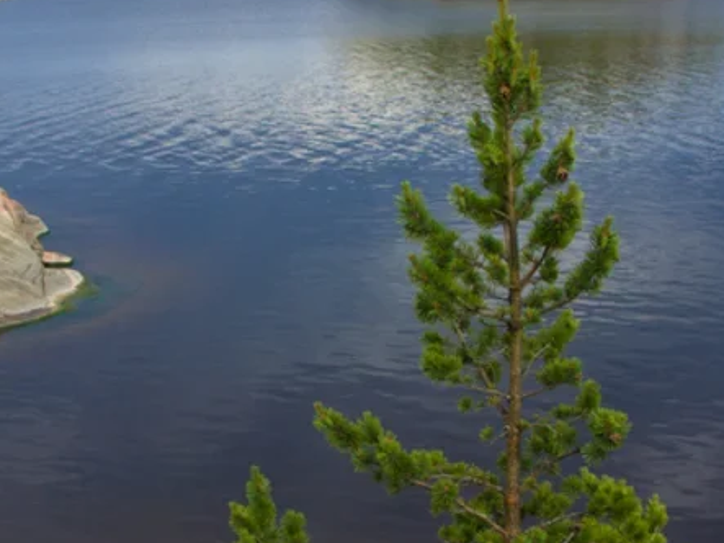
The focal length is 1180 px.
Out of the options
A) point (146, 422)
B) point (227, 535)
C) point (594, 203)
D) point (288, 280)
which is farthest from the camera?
point (594, 203)

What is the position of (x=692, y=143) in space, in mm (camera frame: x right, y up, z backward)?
(20511, 7903, -72948)

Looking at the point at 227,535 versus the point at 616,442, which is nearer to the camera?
the point at 616,442

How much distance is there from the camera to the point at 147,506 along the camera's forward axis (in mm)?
30359

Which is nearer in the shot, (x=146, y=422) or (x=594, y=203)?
(x=146, y=422)

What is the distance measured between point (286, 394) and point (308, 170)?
108ft

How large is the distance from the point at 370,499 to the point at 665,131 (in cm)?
5294

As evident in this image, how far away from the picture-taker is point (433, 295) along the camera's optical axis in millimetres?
12847

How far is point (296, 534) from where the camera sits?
1302 cm

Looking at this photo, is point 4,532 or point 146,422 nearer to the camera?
point 4,532

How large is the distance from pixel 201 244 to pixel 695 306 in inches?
913

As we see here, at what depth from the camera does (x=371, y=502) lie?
3024 cm

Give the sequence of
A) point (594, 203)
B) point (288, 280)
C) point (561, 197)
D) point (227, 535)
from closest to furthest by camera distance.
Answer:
point (561, 197)
point (227, 535)
point (288, 280)
point (594, 203)

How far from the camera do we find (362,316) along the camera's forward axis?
44556 mm

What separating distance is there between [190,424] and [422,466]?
23324 mm

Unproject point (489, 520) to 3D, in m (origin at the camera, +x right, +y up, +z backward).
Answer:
(1.47, -2.87, -13.31)

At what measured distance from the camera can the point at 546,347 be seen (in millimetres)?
13208

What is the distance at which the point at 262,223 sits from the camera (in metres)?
58.5

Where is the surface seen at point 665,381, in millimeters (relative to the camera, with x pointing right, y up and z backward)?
(9678, -3515, -36880)

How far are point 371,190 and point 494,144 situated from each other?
50805 millimetres

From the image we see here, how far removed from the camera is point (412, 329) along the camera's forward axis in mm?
42919

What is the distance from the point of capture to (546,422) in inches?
541

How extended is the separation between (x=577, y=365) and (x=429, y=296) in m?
1.85
